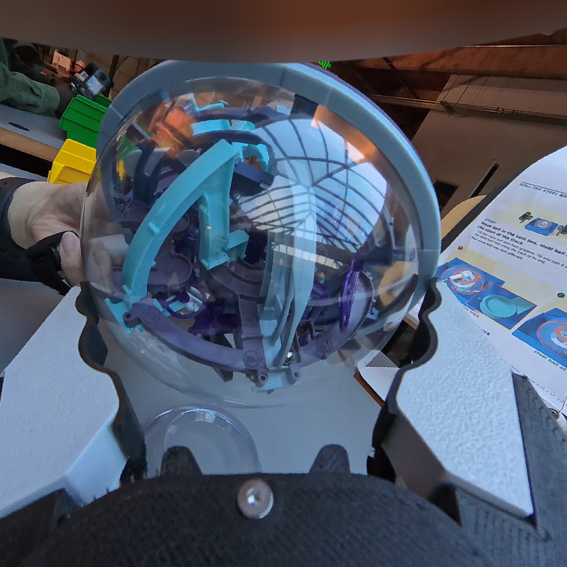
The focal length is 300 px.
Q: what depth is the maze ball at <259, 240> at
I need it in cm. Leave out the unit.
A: 10.5
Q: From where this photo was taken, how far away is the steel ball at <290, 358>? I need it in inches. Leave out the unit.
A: 4.6
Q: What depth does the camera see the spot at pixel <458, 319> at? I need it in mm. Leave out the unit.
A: 100
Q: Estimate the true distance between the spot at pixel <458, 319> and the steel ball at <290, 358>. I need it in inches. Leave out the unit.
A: 2.3
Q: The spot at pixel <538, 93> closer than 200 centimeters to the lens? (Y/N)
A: N
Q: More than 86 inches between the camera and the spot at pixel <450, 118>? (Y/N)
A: Y
